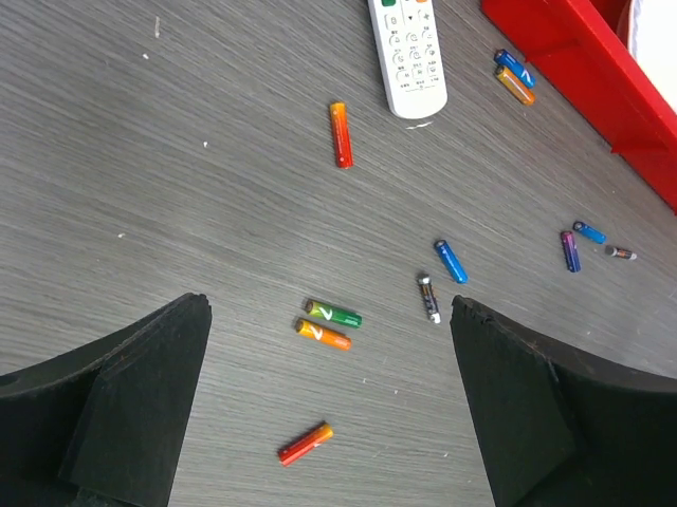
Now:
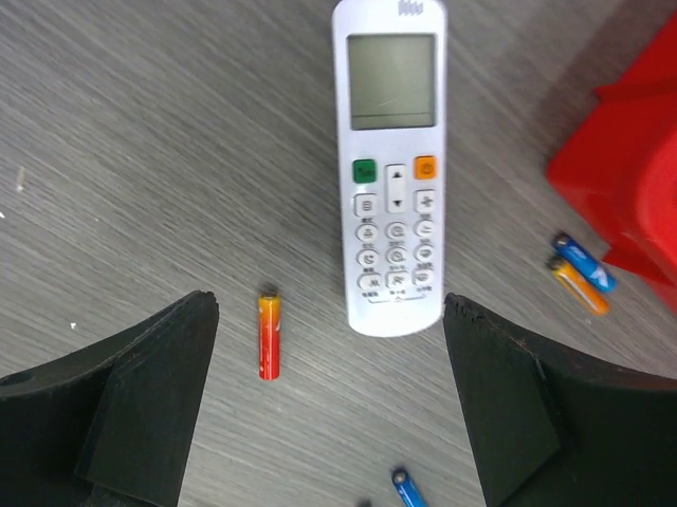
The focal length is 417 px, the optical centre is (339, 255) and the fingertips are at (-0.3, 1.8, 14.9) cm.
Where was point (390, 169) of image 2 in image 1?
out of view
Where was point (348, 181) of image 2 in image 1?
[379, 5]
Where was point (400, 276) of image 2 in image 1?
[420, 69]
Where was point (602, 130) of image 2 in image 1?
out of view
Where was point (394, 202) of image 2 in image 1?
[408, 17]
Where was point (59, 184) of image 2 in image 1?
[184, 29]
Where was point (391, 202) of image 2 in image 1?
[406, 17]
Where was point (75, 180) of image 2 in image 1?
[195, 25]
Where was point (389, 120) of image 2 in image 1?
out of view
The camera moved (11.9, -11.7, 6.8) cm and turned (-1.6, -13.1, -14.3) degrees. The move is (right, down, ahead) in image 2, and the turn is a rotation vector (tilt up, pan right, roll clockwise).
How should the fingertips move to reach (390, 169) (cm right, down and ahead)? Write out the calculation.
Match in image 1: out of view, so can't triangulate
Estimated depth: about 17.3 cm
Right of the camera = (x - centre x) * depth / focal length = (390 - 339) * 17.3 / 417 = 2.1 cm
Down from the camera = (y - centre y) * depth / focal length = (169 - 255) * 17.3 / 417 = -3.6 cm
Offset = (right, down, depth) - fingertips = (2.1, -3.6, 17.3) - (-0.3, 1.8, 14.9) = (2.4, -5.4, 2.4) cm
Would closing now pinch that exact spot? no
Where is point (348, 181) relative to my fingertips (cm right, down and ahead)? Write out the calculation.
Match in image 1: (379, 5)
Lens distortion: small
Without the rotation = (379, 5) rotated by (1.6, 13.1, 14.3) degrees = (549, 3)
Parallax in x = 549 - 348 = 201 px
Pixels from centre = 549 - 339 = 210 px
Depth = (focal length * move right - pixels from centre * move ahead) / parallax = (417 * 11.9 - 210 * 6.8) / 201 = (4962.3 - 1428) / 201 = 3534.3 / 201 = 17.6 cm
Right of the camera = (x - centre x) * depth / focal length = (348 - 339) * 17.6 / 417 = 0.4 cm
Down from the camera = (y - centre y) * depth / focal length = (181 - 255) * 17.6 / 417 = -3.1 cm
Offset = (right, down, depth) - fingertips = (0.4, -3.1, 17.6) - (-0.3, 1.8, 14.9) = (0.7, -4.9, 2.7) cm
Would closing now pinch that exact spot? no
